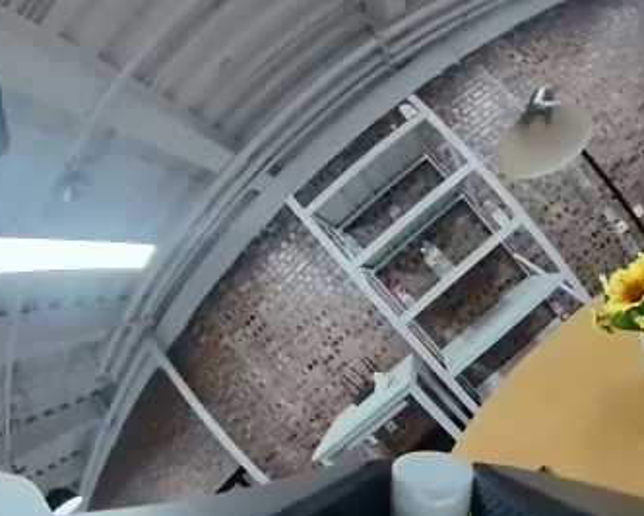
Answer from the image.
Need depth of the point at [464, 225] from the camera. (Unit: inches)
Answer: 82.1in
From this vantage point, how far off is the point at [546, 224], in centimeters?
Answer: 184.5cm
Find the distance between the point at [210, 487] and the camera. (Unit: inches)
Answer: 118.2in
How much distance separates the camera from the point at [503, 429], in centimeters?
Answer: 43.7cm
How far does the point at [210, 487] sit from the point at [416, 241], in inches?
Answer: 143.7in
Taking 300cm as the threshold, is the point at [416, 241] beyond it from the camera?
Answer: no
